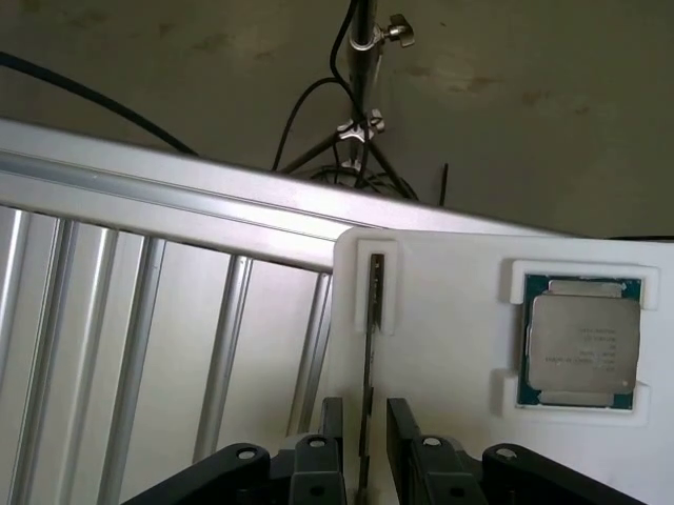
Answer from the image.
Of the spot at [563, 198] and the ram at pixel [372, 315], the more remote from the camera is the spot at [563, 198].
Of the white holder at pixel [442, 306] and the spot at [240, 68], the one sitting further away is the spot at [240, 68].
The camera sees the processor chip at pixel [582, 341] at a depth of 159 millimeters.
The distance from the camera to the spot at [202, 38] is 1034 millimeters.
